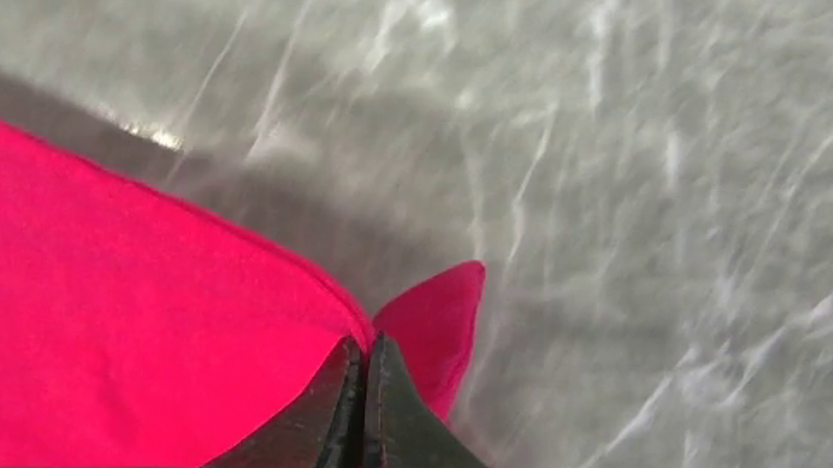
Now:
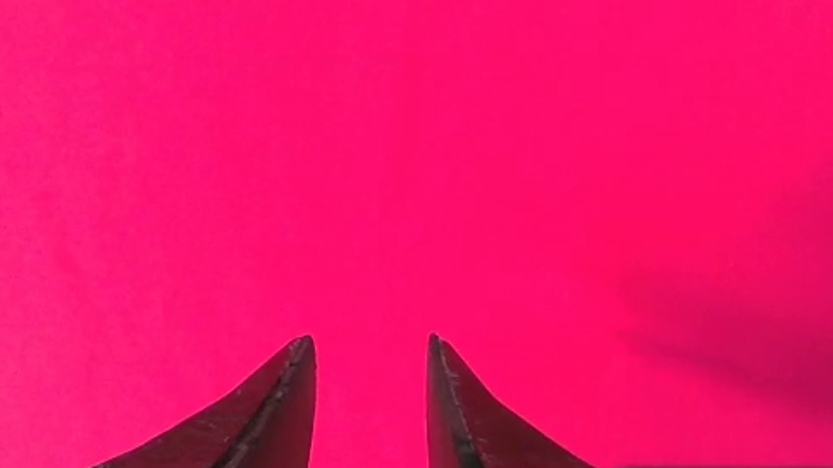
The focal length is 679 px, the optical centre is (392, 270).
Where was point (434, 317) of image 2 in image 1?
out of view
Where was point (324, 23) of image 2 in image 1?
[38, 332]
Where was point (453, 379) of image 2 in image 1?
on the gripper
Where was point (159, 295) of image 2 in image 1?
out of view
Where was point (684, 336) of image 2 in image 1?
out of view
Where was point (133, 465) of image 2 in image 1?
on the gripper
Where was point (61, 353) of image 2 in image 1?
out of view
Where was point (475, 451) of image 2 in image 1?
on the gripper
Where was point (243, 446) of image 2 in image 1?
on the gripper
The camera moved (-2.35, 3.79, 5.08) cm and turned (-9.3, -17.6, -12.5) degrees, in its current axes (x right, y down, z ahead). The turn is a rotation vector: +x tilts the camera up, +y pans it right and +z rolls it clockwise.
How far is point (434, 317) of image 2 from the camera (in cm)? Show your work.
Same point in image 1: out of view, so can't triangulate
Depth by eye ~ 21.6 cm
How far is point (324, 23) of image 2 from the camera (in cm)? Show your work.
Same point in image 1: (38, 332)
Lens distortion: small
With the camera's turn undone = (38, 332) rotated by (9.3, 17.6, 12.5) degrees = (278, 172)
Disparity in y = 172 - 23 = 149 px
Pixels from centre = 172 - 270 = -98 px
Depth = (focal length * move down - pixels from centre * move ahead) / disparity = (679 * 3.79 - (-98) * 5.08) / 149 = (2573.41 - (-497.84)) / 149 = 3071.25 / 149 = 20.6 cm
